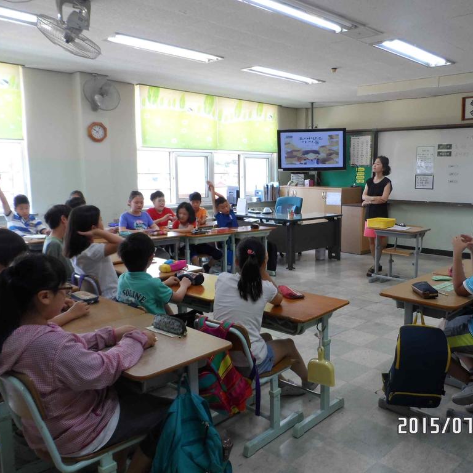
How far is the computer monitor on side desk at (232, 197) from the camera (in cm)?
692.6
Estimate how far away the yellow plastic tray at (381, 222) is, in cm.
575.8
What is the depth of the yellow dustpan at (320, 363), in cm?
239.3
